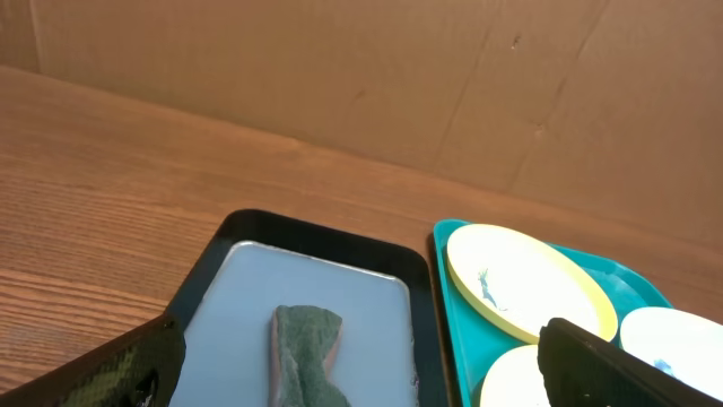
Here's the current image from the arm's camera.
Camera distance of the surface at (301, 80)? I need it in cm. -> 56 centimetres.
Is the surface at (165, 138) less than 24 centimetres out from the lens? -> Nope.
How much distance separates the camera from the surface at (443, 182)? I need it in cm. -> 61 centimetres.
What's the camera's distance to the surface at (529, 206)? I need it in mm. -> 622 millimetres.
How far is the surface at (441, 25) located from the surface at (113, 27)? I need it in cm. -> 47 centimetres.
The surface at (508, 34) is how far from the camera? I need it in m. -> 0.53 metres.
